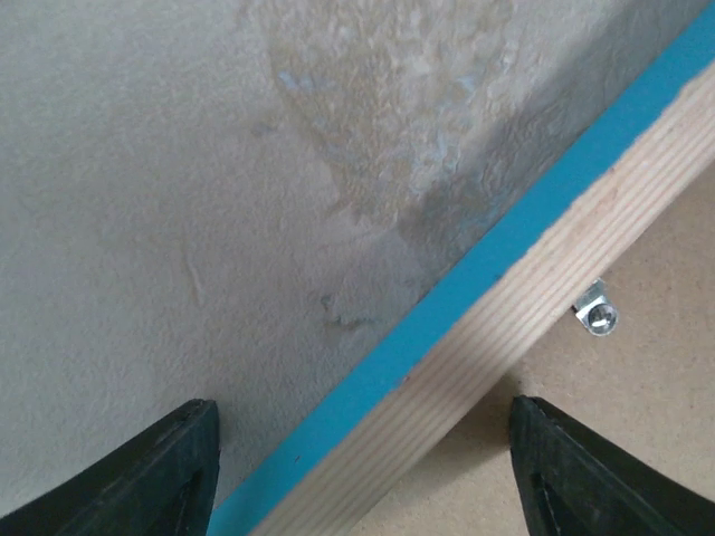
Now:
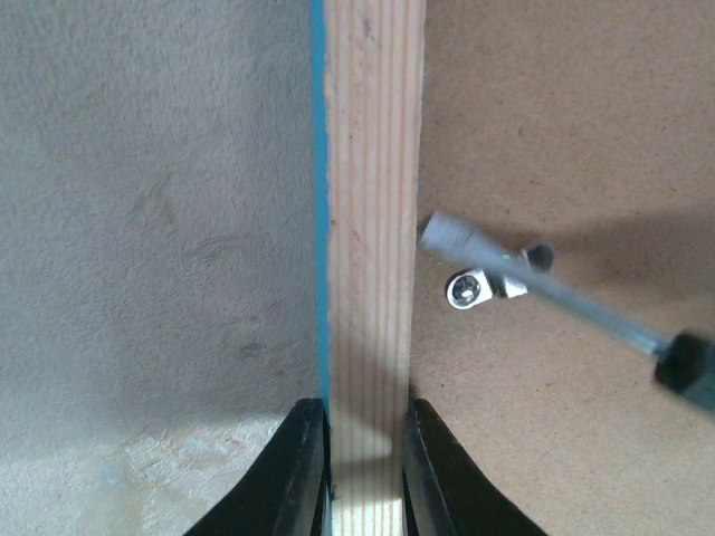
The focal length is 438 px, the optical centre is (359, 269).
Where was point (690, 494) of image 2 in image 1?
out of view
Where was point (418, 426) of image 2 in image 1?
on the gripper
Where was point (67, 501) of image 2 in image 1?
out of view
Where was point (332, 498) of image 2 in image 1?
on the gripper
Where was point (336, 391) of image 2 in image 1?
moved
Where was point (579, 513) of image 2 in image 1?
out of view
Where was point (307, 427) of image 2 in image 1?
on the gripper
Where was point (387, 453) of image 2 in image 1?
on the gripper
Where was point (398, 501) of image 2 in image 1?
on the gripper
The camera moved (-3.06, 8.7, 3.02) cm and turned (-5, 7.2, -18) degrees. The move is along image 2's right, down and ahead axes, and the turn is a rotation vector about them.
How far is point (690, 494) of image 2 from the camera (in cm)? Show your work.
Same point in image 1: out of view, so can't triangulate
Estimated depth ≈ 12.4 cm
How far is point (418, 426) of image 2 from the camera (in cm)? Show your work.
Same point in image 1: it moves with the camera, so can't triangulate
Estimated depth ≈ 7.3 cm
